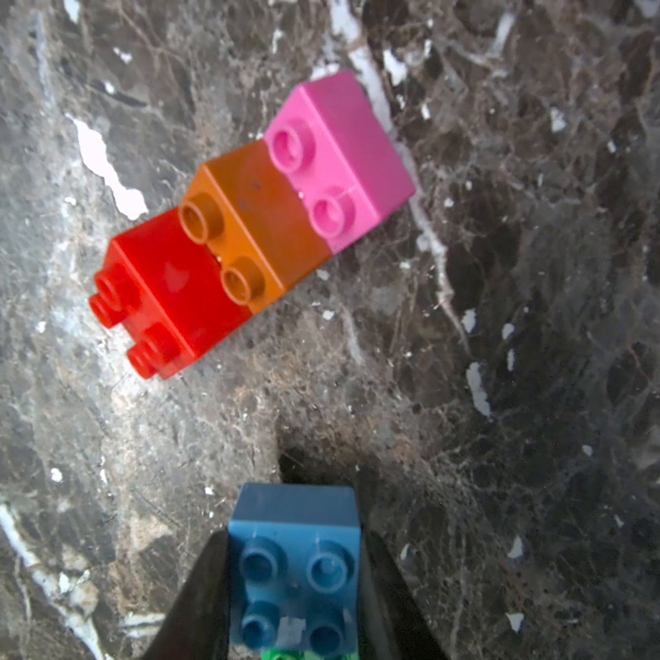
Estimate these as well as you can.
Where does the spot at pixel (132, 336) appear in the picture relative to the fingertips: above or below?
Above

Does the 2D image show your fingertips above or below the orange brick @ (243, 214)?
Below

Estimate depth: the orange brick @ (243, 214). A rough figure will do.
Approximately 0.08 meters

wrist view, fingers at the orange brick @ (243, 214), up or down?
Up

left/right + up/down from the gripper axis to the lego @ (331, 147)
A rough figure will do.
Right 0.01 meters and up 0.09 meters

